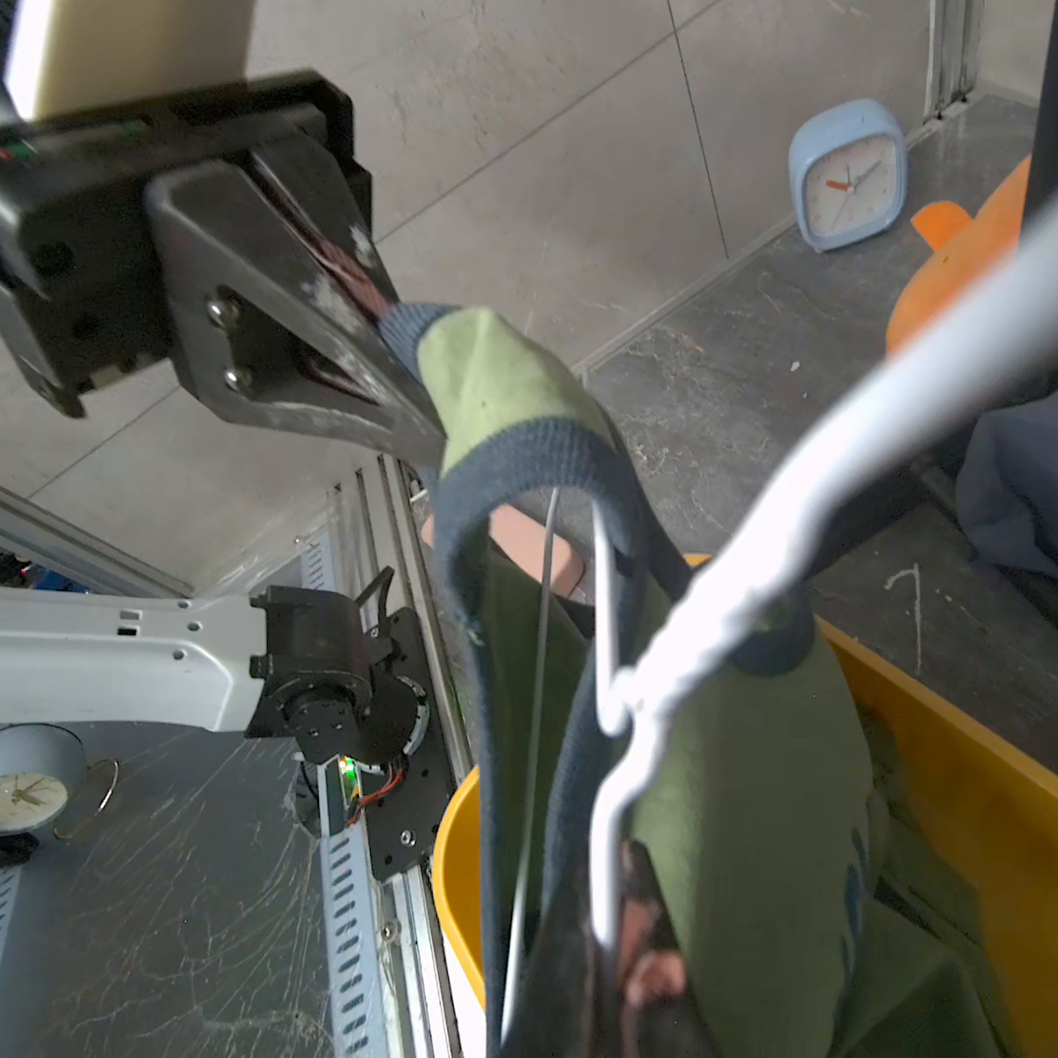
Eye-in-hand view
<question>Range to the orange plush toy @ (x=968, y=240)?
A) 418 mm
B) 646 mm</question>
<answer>A</answer>
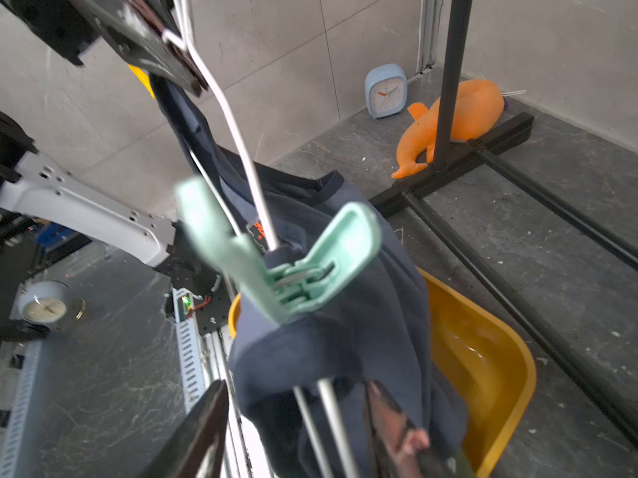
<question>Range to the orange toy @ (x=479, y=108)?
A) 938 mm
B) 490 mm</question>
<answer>B</answer>
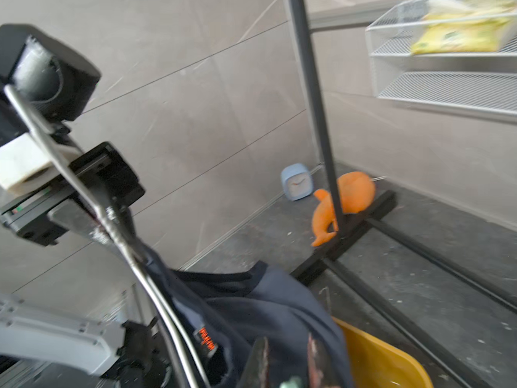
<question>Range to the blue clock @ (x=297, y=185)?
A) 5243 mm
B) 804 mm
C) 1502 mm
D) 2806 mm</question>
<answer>B</answer>
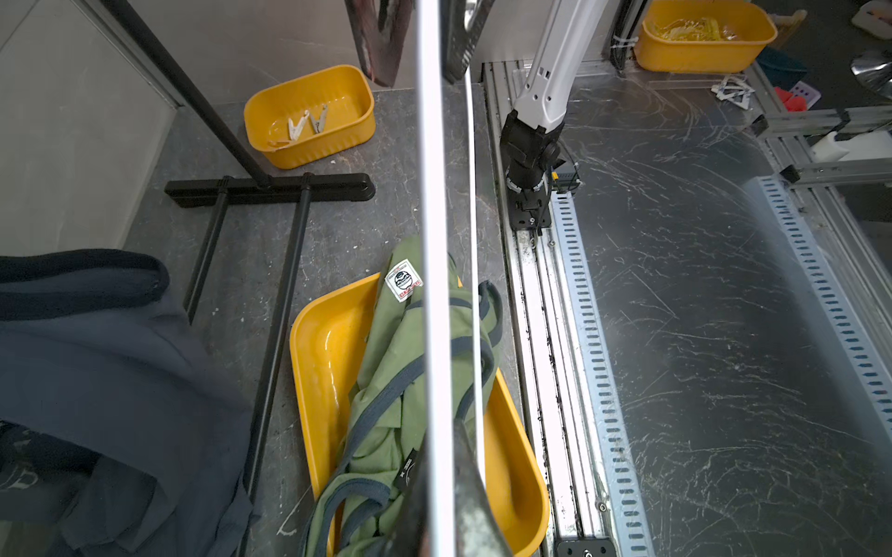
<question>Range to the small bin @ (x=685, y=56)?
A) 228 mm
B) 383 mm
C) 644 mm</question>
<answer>C</answer>
